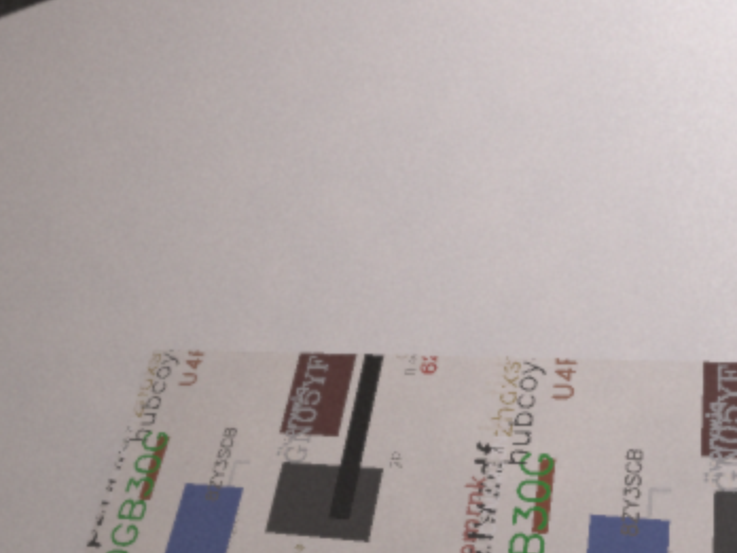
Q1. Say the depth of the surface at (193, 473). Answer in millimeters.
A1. 272mm.

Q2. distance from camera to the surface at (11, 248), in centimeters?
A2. 35.5cm.

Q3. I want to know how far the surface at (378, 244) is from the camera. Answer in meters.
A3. 0.301m.

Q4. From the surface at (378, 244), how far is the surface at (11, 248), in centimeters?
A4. 15.0cm.

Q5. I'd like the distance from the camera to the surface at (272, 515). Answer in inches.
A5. 10.1in.

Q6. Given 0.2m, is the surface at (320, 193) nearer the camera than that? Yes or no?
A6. No.

